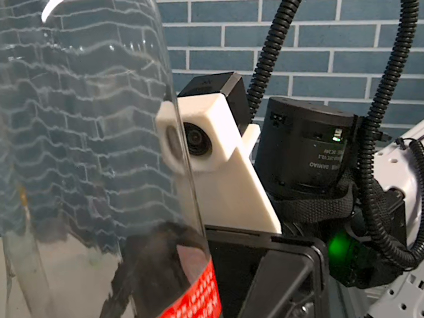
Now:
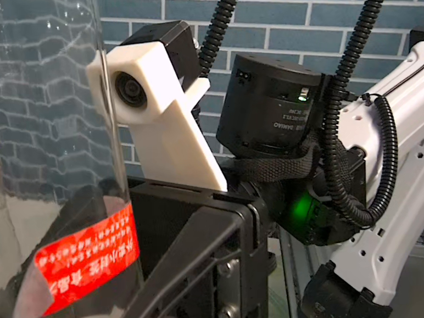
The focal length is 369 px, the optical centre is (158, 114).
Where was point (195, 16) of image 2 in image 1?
[218, 66]
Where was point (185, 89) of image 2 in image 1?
moved
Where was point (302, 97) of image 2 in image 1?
moved
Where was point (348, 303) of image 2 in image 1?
out of view
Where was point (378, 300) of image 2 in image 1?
out of view
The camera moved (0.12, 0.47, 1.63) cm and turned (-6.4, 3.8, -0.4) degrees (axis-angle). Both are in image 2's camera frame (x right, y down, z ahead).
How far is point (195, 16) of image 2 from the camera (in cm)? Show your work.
Same point in image 1: (218, 66)
Lens distortion: small, but non-square pixels can throw off triangulation
Estimated depth ≈ 66.4 cm
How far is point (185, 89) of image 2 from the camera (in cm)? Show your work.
Same point in image 1: it moved, so can't triangulate
Estimated depth ≈ 18.3 cm
